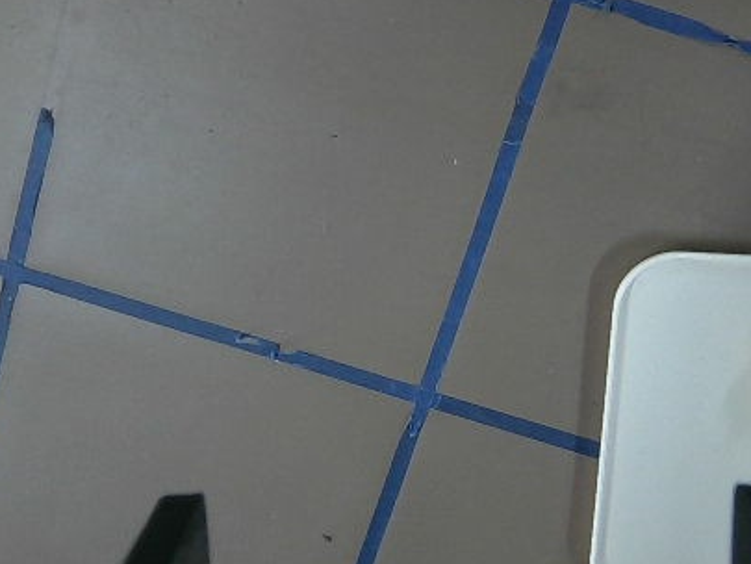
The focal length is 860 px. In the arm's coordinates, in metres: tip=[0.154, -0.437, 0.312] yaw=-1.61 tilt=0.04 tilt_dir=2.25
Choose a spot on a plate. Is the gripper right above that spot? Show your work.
Plate: pixel (712, 331)
Going straight down, the gripper lands at: (443, 232)
Gap right in the image: about 0.146 m
Gap up in the image: about -0.058 m
Image right, in the arm's axes = (cos(yaw), sin(yaw)) = (cos(-1.61), sin(-1.61)) = (-0.039, -0.999)
Image up, in the arm's axes = (-sin(yaw), cos(yaw)) = (0.999, -0.039)
Move = gap right * image right + gap up * image up = 0.146 * (-0.039, -0.999) + (-0.058) * (0.999, -0.039) = (-0.064, -0.144) m
New position = tip + move = (0.154, -0.437) + (-0.064, -0.144) = (0.090, -0.581) m
Distance to move = sqrt((-0.064)^2 + (-0.144)^2) = 0.158 m
Lined up (within 0.02 m)? 0.158 >= 0.02, so no
